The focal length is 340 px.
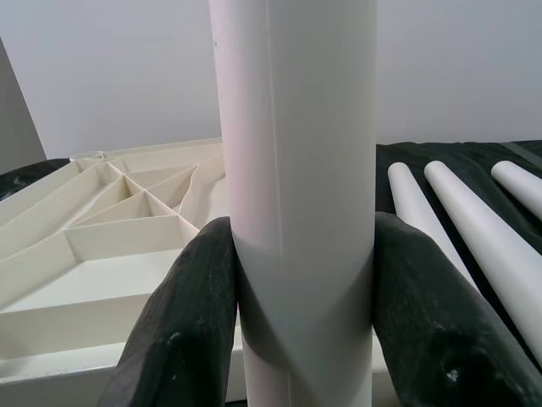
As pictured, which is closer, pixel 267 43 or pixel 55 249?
pixel 267 43

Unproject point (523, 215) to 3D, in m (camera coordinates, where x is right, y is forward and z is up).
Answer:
(0.238, 0.318, -0.016)

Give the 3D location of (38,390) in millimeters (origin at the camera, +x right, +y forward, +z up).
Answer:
(-111, 164, -92)

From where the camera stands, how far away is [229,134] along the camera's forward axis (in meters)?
0.073

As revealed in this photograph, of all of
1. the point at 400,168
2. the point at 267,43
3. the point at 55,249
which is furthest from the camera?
the point at 400,168

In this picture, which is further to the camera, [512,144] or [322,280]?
[512,144]

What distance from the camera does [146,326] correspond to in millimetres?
60

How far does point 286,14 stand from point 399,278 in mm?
54

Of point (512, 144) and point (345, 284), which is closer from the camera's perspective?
point (345, 284)

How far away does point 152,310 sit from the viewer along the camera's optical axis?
0.062m

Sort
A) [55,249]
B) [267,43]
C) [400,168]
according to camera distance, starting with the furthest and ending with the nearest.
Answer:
[400,168], [55,249], [267,43]

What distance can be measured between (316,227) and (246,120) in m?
0.026

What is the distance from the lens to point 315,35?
6.3cm

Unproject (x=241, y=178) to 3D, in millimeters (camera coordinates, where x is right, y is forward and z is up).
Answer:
(-6, 73, 4)

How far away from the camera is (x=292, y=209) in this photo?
69 millimetres

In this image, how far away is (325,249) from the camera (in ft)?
0.231

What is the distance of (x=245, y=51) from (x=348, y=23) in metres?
0.020

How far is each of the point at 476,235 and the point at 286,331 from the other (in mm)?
235

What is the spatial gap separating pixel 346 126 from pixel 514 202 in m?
0.389

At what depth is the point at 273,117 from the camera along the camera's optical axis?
0.218 ft

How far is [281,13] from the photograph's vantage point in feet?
0.203

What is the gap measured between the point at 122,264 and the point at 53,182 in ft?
0.731

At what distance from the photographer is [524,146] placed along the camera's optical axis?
0.523 m
